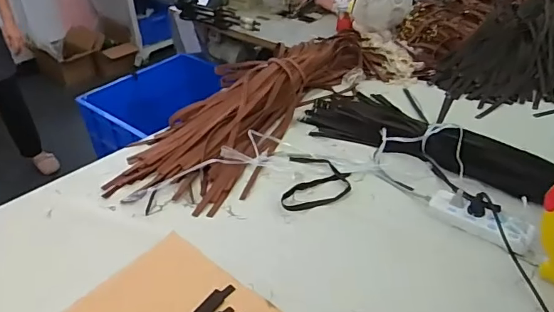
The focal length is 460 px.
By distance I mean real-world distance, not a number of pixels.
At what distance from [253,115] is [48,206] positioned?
1.820 feet

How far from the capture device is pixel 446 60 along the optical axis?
152.1 cm

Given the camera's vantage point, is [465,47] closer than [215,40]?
Yes

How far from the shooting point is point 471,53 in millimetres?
1495

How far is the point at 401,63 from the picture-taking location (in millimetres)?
1532

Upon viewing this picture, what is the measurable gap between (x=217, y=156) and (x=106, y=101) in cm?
102.4

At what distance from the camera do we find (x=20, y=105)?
2278mm

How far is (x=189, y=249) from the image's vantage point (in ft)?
3.168

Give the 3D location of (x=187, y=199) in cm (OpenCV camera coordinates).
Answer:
(-20.6, 10.1, 106.1)

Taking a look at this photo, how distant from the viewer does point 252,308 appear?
2.700 feet

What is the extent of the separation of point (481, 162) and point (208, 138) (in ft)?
2.134

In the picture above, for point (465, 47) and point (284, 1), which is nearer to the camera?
point (465, 47)

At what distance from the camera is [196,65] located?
2.226 m

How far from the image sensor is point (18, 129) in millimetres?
2315

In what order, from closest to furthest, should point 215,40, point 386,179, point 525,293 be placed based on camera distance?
1. point 525,293
2. point 386,179
3. point 215,40

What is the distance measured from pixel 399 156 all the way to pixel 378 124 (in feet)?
0.364

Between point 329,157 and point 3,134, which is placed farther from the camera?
point 3,134

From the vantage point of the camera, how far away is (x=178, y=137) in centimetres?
121.3

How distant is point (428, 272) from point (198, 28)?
5.715ft

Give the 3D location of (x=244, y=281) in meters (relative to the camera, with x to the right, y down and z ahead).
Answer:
(-0.062, 0.239, 0.881)

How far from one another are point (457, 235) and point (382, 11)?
1065mm

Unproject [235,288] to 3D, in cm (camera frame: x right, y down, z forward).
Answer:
(-7.8, 24.8, 86.6)

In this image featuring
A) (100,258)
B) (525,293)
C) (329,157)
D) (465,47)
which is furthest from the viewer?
(465,47)
